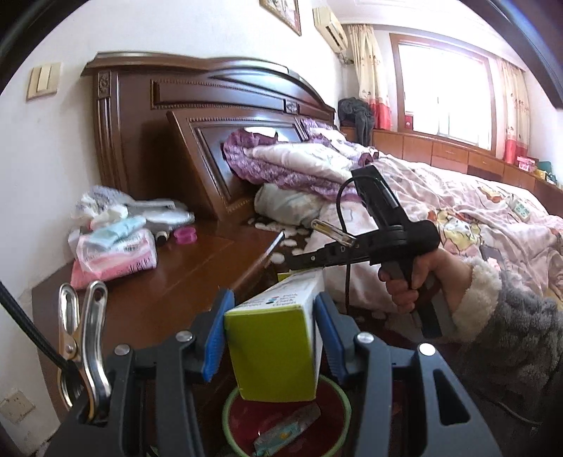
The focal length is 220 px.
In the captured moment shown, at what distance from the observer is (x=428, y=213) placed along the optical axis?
0.461m

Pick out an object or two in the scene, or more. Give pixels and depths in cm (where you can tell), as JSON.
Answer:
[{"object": "bench", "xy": [169, 291], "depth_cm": 26.2}, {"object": "box", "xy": [278, 345], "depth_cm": 9.1}, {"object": "bin", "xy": [346, 403]}, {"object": "wrapper", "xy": [286, 429]}]

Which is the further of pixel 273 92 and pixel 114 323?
pixel 273 92

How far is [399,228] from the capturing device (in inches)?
6.87

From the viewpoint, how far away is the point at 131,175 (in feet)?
1.431

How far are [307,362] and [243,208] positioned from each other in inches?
19.52

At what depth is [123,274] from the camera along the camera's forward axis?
10.36 inches

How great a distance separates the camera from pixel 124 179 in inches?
16.35

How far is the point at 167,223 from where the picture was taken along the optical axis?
38.4cm

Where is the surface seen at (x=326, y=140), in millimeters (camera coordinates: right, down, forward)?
(302, -561, 1105)

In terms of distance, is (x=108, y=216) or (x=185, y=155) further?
(x=185, y=155)

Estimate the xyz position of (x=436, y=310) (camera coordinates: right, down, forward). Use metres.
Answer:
(0.175, 0.076, 0.173)

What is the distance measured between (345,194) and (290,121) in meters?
0.679

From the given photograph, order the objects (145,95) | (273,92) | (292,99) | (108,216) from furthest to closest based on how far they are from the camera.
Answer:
(292,99), (273,92), (145,95), (108,216)

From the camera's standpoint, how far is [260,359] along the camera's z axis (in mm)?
93

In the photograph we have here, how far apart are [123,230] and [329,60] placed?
258.9 centimetres

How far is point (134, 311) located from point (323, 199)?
1.536 ft

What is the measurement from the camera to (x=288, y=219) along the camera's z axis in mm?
550
